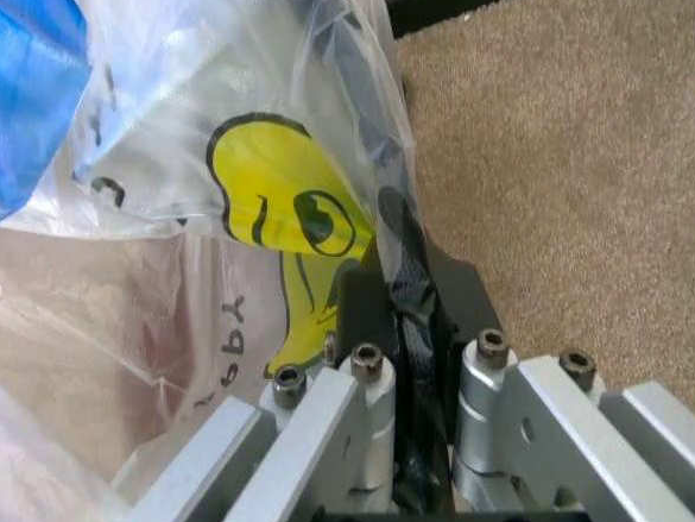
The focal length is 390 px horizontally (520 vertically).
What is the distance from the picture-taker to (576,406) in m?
0.068

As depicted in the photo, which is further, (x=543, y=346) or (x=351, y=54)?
(x=543, y=346)

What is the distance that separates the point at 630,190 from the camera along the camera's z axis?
0.332 metres

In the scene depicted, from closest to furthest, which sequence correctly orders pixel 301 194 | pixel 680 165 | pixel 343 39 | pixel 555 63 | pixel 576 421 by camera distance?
pixel 576 421 → pixel 343 39 → pixel 301 194 → pixel 680 165 → pixel 555 63

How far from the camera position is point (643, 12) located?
13.87 inches

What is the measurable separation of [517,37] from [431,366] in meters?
0.396

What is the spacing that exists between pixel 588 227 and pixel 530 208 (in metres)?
0.051

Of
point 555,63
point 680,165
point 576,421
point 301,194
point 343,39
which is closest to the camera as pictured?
point 576,421

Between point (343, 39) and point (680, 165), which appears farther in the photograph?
point (680, 165)

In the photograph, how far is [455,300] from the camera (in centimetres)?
9.8

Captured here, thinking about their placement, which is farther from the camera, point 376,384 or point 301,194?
point 301,194

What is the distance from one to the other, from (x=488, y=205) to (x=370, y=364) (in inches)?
13.14

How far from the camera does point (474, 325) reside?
0.300 ft

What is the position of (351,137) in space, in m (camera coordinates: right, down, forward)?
(0.001, -0.026, 0.108)

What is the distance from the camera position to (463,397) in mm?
87

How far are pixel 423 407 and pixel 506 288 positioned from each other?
0.297 metres

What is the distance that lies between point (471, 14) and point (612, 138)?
0.180 meters

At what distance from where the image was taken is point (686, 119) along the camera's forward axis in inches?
12.75

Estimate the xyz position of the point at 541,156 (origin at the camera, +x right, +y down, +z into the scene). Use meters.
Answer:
(0.190, -0.077, 0.370)

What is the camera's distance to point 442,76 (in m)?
0.428

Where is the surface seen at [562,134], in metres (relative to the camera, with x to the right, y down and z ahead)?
(0.209, -0.091, 0.365)

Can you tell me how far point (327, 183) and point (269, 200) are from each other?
2.0cm

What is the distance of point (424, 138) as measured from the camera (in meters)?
0.425
